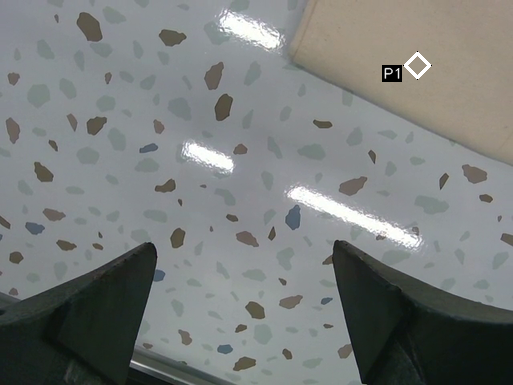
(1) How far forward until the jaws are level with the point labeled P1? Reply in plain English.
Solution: Measured along the approach axis, the fingertips are short of the point labeled P1 by 126 mm.
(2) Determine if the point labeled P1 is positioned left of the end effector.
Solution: No.
